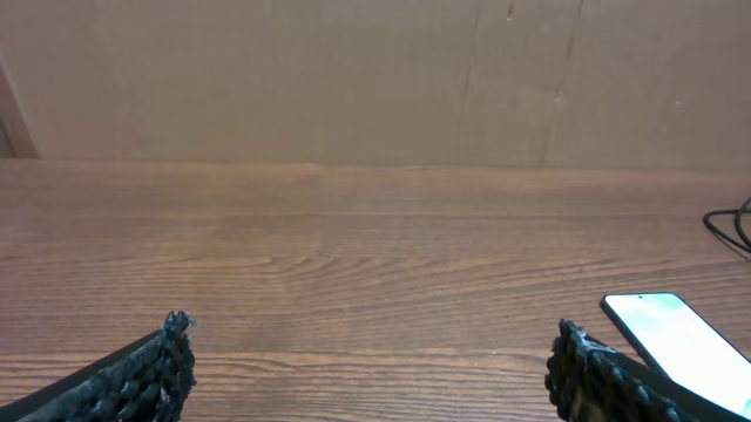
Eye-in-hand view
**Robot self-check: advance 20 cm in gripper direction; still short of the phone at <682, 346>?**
no

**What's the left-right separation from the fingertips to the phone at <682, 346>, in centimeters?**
right by 24.8

